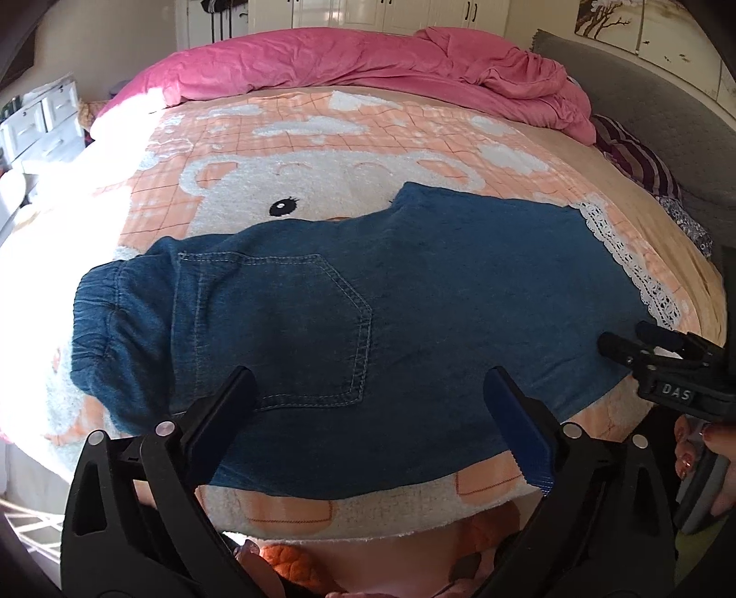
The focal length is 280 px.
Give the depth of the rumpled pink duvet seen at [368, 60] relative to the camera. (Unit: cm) 58.5 cm.
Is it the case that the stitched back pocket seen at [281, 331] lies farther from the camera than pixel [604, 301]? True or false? False.
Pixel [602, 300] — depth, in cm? 19.2 cm.
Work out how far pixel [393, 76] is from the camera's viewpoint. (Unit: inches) 23.8 in.
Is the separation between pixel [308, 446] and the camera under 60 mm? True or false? False.
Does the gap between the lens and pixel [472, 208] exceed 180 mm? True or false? True.
